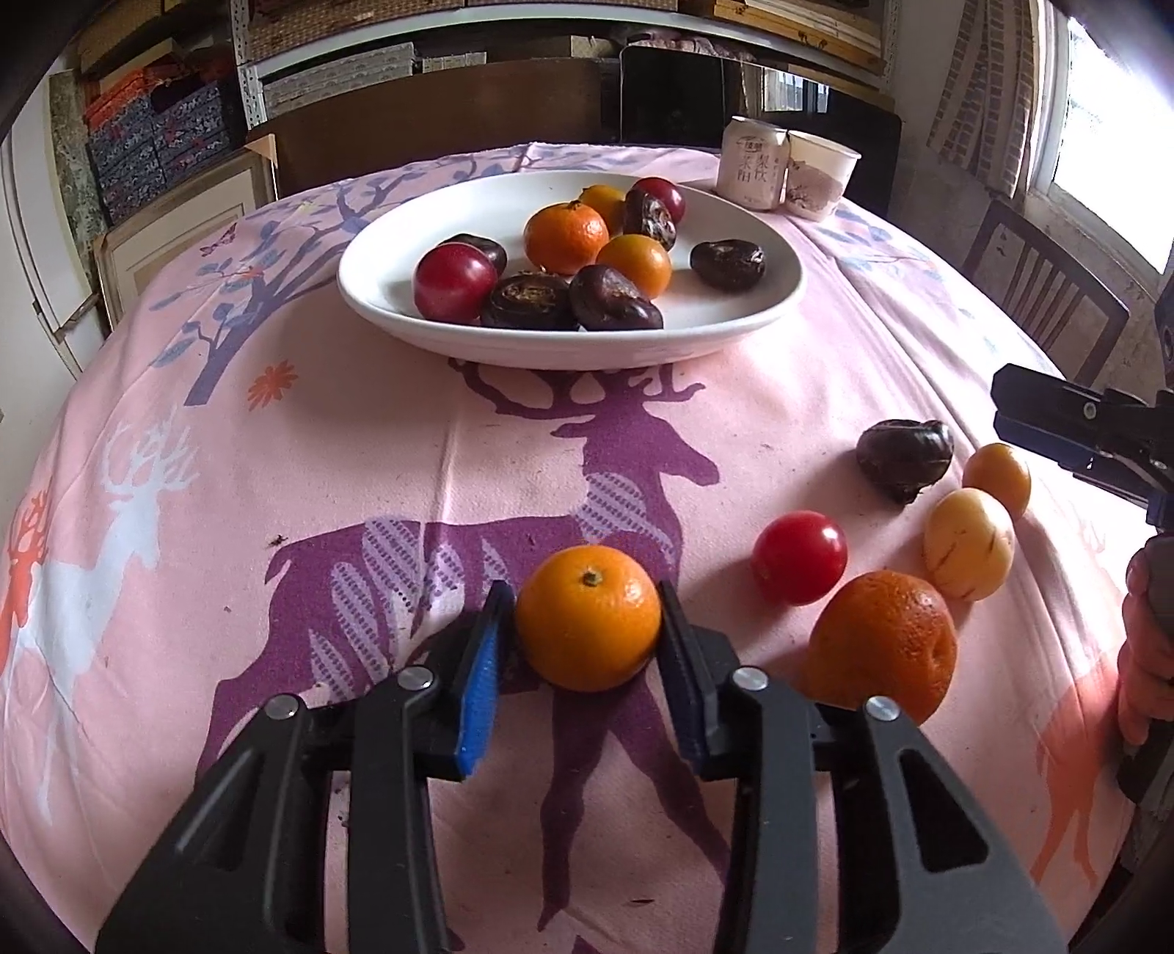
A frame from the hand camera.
If a pointer landed on the orange seen at (588, 618) when it was meant for the red tomato seen at (798, 556), which direction would correct it, right or left?
right
Were the wrist camera rolled upside down about its lens axis, would the dark purple fruit seen at (905, 459) show up to the right or left of the orange seen at (588, 618)?
left
